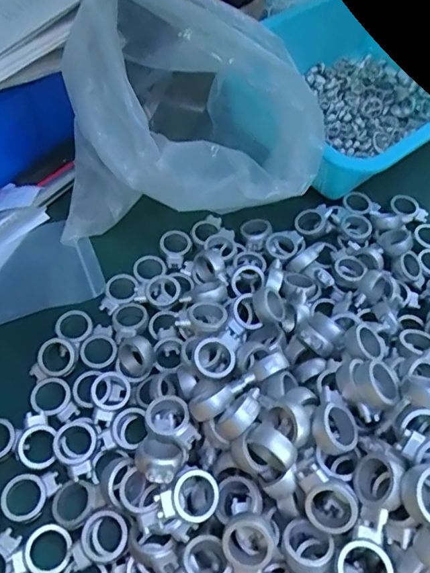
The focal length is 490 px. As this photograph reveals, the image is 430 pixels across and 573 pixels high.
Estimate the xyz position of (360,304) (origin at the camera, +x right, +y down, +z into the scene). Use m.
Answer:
(0.107, 0.013, 0.365)

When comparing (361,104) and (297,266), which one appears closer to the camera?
(297,266)

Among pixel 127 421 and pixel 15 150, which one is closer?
pixel 127 421

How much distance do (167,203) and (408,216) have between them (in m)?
0.222

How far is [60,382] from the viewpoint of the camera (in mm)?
328

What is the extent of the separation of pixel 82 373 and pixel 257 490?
0.138 meters

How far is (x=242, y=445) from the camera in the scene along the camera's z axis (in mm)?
265

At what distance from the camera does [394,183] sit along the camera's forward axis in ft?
1.489

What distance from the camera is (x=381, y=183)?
1.481 ft

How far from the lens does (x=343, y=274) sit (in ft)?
1.272

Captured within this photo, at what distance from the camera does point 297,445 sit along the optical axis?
0.257 metres

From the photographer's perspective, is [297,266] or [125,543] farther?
[297,266]

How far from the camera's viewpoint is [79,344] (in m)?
0.341

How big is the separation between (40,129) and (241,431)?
296mm

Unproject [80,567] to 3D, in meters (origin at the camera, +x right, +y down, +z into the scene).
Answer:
(-0.073, 0.153, 0.270)

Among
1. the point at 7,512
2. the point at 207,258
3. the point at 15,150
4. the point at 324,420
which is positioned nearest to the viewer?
the point at 324,420

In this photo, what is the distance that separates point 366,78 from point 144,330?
368 millimetres

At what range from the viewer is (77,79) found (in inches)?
11.70

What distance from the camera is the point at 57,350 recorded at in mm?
335

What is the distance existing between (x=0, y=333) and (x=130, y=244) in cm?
12.2

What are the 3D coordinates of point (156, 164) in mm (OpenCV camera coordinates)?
(-33, -69, 275)

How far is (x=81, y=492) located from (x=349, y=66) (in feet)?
1.578

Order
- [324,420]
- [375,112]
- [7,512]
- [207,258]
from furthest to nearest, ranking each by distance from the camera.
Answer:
[375,112] > [207,258] > [7,512] > [324,420]
